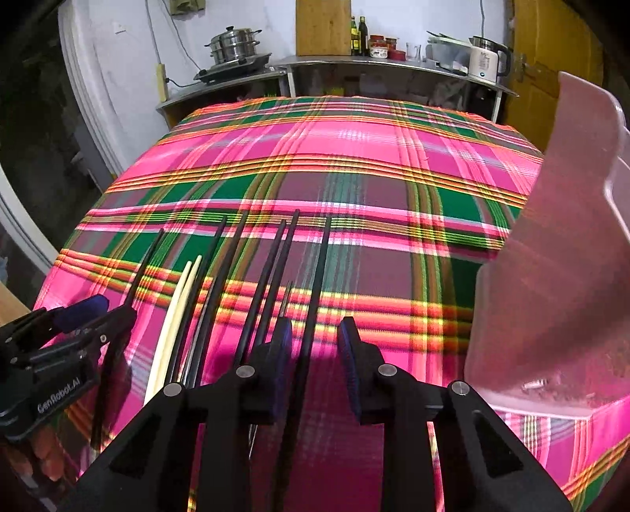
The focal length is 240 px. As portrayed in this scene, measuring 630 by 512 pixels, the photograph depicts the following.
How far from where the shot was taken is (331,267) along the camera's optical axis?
0.149 meters

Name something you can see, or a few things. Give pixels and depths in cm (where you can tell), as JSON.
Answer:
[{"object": "steamer pot", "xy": [234, 41]}, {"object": "counter", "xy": [358, 58], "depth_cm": 79.7}, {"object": "pink utensil holder", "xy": [551, 284]}]

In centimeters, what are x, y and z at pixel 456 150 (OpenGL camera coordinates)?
(17.5, 13.8, -23.3)

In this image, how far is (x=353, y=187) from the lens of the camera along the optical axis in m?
0.190

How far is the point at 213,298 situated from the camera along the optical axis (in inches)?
5.68

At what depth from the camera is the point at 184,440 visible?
0.161 feet

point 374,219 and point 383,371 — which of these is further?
point 374,219

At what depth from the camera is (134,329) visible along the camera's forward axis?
0.135 metres

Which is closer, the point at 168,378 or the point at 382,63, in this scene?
the point at 168,378

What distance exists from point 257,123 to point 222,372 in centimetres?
34.2

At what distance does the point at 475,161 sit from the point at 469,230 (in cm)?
13.0

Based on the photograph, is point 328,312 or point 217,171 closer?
point 328,312

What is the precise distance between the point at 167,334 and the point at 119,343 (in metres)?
0.046

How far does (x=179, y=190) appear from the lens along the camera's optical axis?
0.228m

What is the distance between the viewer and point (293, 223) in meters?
0.174

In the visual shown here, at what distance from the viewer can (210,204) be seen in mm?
200

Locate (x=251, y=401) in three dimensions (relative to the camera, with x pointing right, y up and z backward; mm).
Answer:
(-19, -42, -64)

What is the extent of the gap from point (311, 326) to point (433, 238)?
0.104m
